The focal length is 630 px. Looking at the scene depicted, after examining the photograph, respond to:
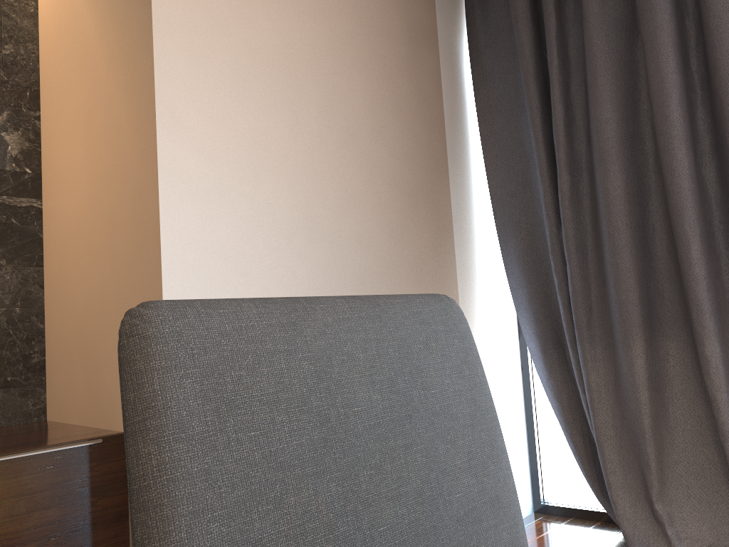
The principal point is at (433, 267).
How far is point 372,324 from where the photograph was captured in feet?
1.90

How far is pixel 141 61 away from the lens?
5.76 feet

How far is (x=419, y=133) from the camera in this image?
261 cm

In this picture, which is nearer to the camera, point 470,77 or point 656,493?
point 656,493

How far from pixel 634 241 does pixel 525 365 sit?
2.95ft

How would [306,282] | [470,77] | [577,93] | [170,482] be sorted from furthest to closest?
[470,77]
[577,93]
[306,282]
[170,482]

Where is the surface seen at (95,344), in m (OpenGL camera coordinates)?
(-1.06, -0.24, -1.96)

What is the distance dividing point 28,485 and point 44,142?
1.31 meters

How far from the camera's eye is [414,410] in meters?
0.57

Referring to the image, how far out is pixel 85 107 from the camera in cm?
204

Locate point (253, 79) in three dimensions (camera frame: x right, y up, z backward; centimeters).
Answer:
(-56, 59, -196)

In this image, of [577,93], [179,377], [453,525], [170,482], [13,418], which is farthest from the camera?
[577,93]

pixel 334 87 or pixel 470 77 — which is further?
pixel 470 77

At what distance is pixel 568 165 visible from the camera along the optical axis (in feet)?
8.65

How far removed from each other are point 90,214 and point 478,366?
1775 millimetres

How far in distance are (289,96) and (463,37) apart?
4.00ft

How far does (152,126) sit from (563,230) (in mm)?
1612

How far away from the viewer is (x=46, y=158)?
2305 mm

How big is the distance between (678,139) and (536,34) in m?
0.88

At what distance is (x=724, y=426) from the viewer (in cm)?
213

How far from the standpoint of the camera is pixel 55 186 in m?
2.24

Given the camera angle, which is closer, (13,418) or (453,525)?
(453,525)

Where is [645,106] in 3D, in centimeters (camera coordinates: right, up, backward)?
(86, 65, -253)
